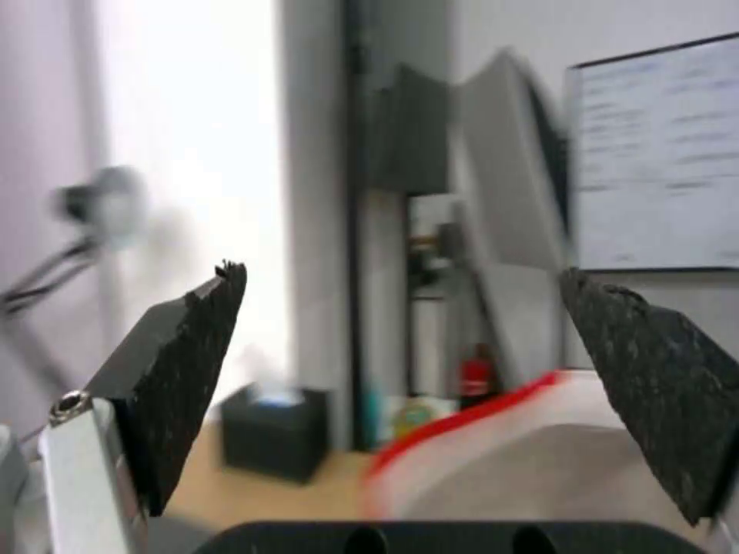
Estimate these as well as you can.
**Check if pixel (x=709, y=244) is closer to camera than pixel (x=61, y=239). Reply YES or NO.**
NO

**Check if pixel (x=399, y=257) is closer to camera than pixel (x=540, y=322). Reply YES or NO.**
YES

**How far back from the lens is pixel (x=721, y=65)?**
approx. 208 cm

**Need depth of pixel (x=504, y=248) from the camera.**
approx. 181 cm

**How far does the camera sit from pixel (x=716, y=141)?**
approx. 212 cm

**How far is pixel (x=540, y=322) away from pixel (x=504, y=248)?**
approx. 113 cm

